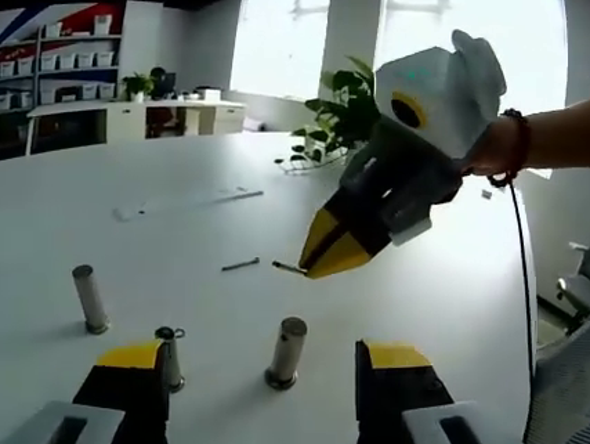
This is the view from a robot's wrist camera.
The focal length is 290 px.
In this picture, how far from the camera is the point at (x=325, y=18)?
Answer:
The depth is 2768 mm.
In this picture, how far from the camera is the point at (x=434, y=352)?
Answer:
The depth is 266 mm.
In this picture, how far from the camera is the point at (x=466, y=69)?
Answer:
The depth is 127 mm.
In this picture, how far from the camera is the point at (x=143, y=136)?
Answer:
The depth is 2456 mm.
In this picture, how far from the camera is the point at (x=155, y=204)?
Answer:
The depth is 469 mm.
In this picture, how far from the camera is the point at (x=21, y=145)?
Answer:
The depth is 2828 mm.
